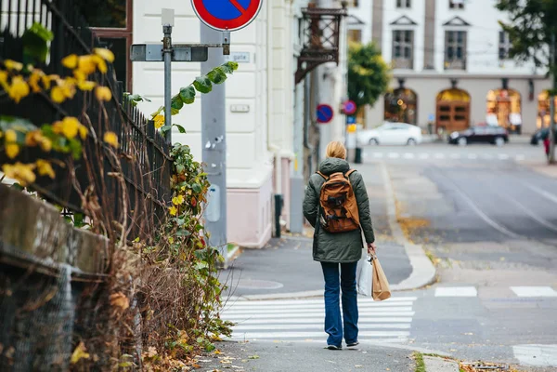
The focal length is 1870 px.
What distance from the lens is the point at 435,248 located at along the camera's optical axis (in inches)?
1465

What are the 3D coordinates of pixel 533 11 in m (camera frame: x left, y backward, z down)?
(-6.90, -50.72, -4.71)

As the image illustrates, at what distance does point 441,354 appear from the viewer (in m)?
14.9

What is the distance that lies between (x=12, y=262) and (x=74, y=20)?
7.79ft

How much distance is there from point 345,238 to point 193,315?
1815mm

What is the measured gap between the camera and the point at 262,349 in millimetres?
14407

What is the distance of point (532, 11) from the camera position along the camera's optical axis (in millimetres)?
50748

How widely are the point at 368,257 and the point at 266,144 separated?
2170 cm

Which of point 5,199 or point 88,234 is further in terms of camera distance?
point 88,234

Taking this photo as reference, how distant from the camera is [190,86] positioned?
44.1 ft

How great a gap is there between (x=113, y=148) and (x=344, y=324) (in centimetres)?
579

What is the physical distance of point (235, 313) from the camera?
20452 mm

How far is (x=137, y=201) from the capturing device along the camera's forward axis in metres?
11.2

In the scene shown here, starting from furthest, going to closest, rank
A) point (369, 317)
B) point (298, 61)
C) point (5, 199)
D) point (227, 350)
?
point (298, 61) → point (369, 317) → point (227, 350) → point (5, 199)

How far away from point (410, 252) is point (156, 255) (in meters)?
22.9

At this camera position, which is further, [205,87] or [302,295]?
[302,295]

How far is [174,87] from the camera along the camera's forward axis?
29879 millimetres

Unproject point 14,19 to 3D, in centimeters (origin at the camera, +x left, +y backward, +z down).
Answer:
(112, -792, -70)

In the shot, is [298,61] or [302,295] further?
[298,61]

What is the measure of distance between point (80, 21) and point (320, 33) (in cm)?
4013

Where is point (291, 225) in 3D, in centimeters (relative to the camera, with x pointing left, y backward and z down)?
(-28, -3889, 82)

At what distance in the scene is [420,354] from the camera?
14.1 m

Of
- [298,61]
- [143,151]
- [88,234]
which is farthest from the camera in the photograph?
[298,61]
